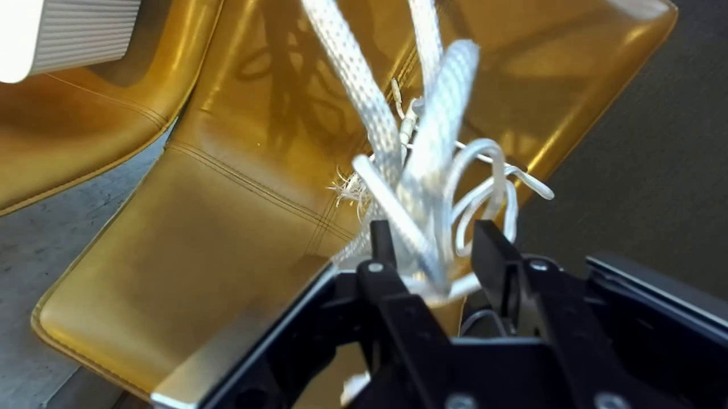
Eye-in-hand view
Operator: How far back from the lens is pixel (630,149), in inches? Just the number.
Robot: 50.6
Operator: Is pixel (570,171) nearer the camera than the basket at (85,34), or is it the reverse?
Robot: basket at (85,34)
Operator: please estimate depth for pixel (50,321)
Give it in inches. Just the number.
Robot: 12.4
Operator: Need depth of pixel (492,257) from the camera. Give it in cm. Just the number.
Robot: 15.2
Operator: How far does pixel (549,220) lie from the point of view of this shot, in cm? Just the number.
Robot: 136.9
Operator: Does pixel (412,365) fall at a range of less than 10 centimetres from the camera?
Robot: yes
